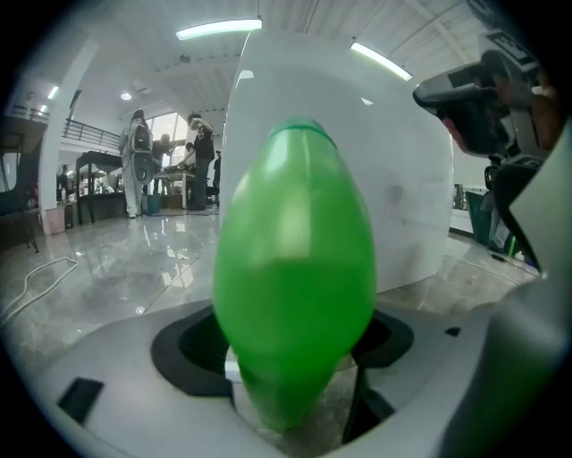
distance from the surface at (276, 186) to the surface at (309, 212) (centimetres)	4
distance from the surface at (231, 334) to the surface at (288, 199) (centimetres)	15
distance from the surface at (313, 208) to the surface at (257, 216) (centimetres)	5
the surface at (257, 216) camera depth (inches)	4
